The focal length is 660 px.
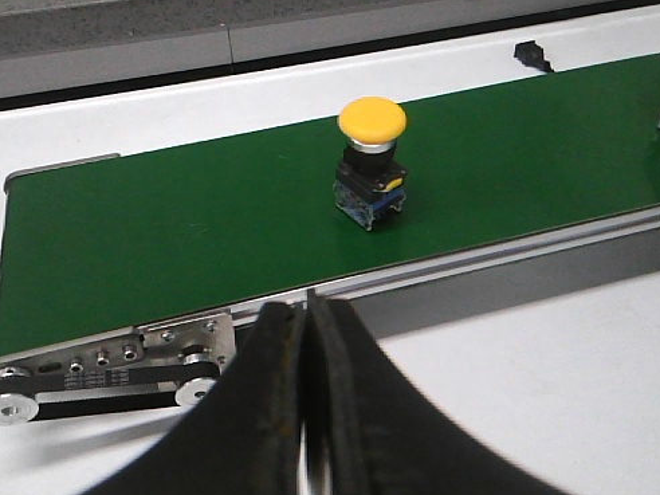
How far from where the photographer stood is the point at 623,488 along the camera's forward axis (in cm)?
37.8

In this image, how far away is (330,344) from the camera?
0.333ft

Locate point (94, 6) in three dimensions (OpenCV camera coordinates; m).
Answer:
(-0.205, -0.210, 0.552)

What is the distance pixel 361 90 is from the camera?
2.040ft

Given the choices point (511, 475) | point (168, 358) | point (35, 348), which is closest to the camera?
point (511, 475)

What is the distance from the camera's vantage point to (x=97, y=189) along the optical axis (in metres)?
0.438

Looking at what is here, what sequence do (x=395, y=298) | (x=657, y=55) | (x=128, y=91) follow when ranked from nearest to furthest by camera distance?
(x=395, y=298) → (x=657, y=55) → (x=128, y=91)

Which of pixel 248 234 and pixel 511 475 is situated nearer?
pixel 511 475

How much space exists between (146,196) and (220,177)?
5.1cm

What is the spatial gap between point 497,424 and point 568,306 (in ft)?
0.337

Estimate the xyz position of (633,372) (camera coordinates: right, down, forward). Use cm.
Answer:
(18.5, 7.5, 42.2)

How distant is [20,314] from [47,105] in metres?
0.313

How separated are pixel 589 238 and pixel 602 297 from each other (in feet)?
0.198

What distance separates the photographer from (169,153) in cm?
46.0

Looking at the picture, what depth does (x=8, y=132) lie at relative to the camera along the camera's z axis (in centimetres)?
58.4

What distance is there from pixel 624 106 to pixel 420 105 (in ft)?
0.480

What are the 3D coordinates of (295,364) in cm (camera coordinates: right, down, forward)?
(-0.5, 1.7, 9.7)

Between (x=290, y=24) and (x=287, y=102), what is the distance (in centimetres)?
7.9

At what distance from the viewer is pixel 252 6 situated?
591 mm

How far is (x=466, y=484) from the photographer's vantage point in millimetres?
67

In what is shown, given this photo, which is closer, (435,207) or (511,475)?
(511,475)

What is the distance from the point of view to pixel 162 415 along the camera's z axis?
1.327 ft

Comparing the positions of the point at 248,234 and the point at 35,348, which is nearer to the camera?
the point at 35,348
